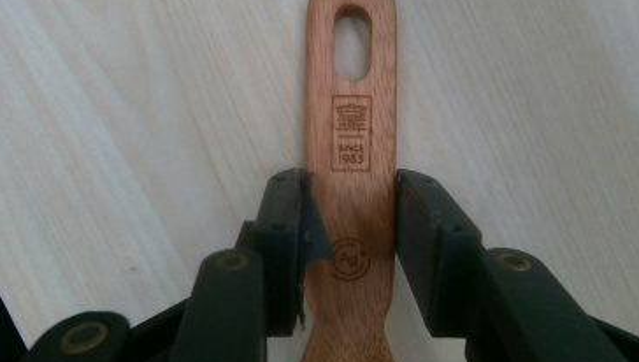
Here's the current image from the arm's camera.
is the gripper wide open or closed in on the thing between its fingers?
closed in on it
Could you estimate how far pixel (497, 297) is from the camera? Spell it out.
Sixty-one millimetres
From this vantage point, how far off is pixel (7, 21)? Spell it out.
One hundred four millimetres
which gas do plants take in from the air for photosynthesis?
carbon dioxide
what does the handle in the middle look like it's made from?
wood
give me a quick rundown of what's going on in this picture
a brown handle with a hole at one end and markings burned into it sits between the two dark fingers of a gripper. behind it is a pale surface with a streaky grain.
